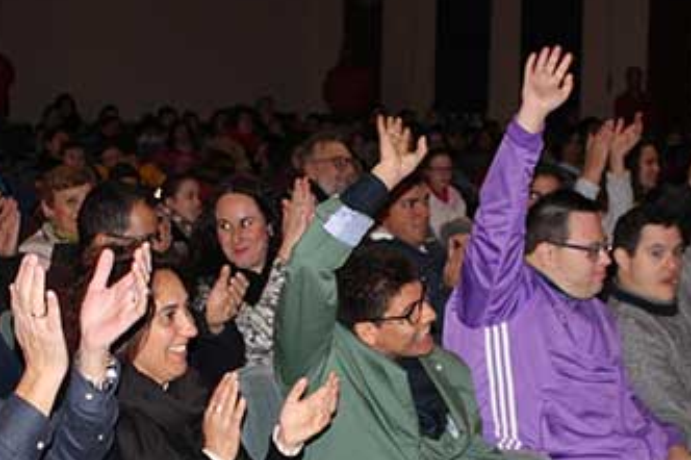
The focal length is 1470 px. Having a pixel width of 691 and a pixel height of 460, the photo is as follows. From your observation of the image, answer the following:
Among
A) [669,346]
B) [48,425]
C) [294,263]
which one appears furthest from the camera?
[669,346]

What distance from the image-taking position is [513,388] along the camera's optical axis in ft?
12.8

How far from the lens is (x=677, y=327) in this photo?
4.21 meters

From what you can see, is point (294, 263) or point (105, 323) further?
point (294, 263)

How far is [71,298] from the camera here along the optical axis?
325cm

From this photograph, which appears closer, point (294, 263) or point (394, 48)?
point (294, 263)

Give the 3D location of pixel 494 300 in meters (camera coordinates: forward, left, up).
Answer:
(3.85, -0.39, -0.19)

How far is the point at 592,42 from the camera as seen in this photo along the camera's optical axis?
1694 centimetres

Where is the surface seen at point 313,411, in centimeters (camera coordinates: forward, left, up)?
(316, 7, -39)

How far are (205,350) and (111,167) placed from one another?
4.58 metres

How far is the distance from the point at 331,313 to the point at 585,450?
2.95 feet

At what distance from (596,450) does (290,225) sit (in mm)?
1146

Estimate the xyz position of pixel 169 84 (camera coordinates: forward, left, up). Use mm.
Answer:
(18402, 2171, 1792)

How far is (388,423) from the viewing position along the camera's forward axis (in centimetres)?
346

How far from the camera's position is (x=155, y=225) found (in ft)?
14.3

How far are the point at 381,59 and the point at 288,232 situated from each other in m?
15.0

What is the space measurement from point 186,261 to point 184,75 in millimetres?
14049

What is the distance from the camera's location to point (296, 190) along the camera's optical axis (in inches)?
172

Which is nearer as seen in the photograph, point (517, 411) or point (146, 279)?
point (146, 279)

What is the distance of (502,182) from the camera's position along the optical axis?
3804mm

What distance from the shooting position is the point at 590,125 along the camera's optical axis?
12.2 meters

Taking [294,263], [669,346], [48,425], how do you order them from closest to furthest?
1. [48,425]
2. [294,263]
3. [669,346]

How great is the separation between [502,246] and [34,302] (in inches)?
63.1
